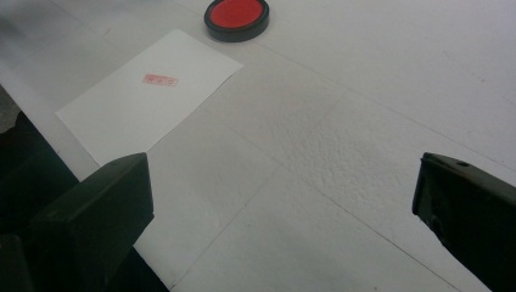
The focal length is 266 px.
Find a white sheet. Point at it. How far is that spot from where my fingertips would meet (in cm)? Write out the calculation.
Where the fingertips would meet: pixel (278, 160), depth: about 11.2 cm
White sheet: pixel (146, 96), depth: about 24.2 cm
Forward = object depth - fingertip depth = 24.2 - 11.2 = 13.0 cm
Right of the fingertips: about -11.1 cm
Down from the fingertips: about -5.1 cm
Straight-line distance = sqrt(forward^2 + right^2 + down^2) = sqrt(13.0^2 + (-11.1)^2 + (-5.1)^2) = 17.8 cm
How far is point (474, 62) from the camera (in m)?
0.225
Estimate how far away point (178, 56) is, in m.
0.266
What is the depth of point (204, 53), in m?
0.264
